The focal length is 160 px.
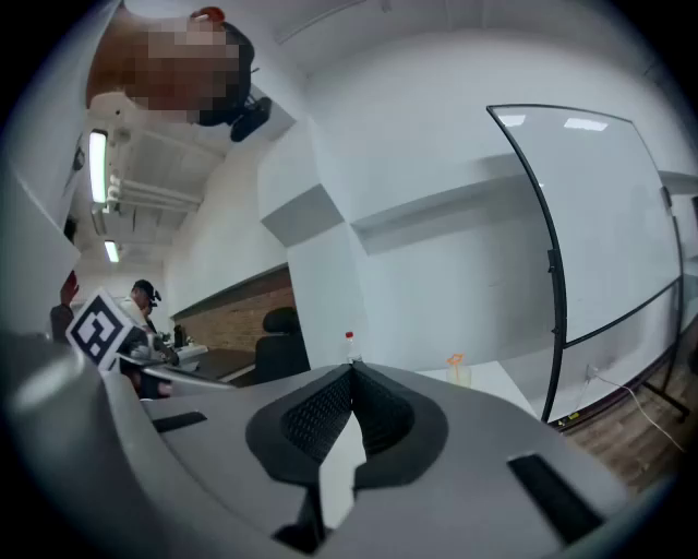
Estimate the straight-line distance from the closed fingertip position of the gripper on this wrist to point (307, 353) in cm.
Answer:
91.5

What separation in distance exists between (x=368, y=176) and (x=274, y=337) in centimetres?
115.1

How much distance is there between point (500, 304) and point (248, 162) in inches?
82.32

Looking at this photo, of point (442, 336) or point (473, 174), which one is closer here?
point (473, 174)

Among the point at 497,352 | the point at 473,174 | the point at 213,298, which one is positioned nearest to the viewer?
the point at 473,174

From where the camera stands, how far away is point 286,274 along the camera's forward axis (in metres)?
1.139

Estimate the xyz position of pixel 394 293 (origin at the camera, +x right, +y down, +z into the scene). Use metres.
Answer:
(0.211, 0.079, 0.792)

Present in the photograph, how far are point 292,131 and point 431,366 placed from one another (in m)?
1.390

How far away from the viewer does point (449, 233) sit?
682 millimetres

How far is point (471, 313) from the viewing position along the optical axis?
64.0 cm

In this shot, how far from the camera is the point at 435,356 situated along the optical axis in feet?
2.307

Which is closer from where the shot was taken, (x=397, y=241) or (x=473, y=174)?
(x=473, y=174)

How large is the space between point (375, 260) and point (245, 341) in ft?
4.865

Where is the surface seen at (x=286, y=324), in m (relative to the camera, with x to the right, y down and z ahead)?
(-0.436, 0.319, 1.034)

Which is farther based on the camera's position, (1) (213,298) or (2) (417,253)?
(1) (213,298)

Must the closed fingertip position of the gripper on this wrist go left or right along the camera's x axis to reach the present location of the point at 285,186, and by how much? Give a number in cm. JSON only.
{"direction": "left", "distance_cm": 29.5}

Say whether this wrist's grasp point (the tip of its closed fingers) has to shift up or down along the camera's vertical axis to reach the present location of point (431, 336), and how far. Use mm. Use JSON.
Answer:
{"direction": "down", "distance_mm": 232}

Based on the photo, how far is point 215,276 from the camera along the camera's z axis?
53.89 inches

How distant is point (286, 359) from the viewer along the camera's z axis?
3.005 ft

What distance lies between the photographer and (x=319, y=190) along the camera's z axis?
60.5 cm

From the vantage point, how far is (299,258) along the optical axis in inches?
32.27

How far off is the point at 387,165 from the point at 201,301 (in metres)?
2.424

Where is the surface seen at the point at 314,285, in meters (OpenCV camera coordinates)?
(-0.178, 0.041, 0.780)

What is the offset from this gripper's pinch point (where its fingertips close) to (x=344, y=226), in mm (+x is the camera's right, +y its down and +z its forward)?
(-26, -277, 603)

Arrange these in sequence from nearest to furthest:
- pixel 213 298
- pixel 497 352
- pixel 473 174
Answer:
pixel 473 174, pixel 497 352, pixel 213 298

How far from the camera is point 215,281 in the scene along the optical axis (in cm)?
137.0

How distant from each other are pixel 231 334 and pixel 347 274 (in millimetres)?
1652
